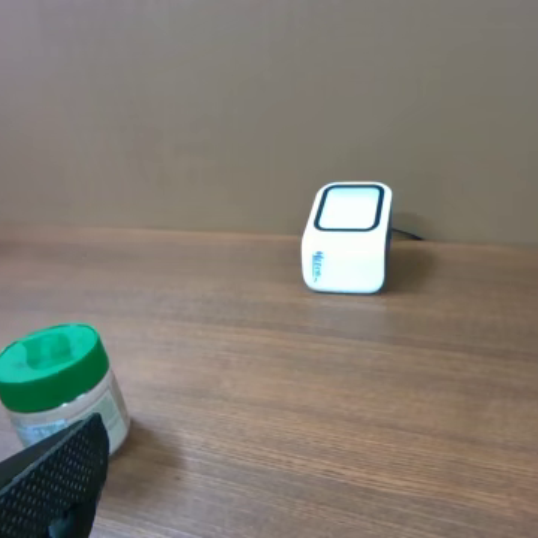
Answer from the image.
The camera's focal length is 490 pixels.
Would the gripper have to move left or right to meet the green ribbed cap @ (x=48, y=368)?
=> Left.
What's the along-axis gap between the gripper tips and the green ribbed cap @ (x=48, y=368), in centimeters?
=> 17 centimeters.
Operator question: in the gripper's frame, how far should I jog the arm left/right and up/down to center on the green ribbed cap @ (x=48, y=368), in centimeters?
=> 18 centimeters to the left and 11 centimeters down.
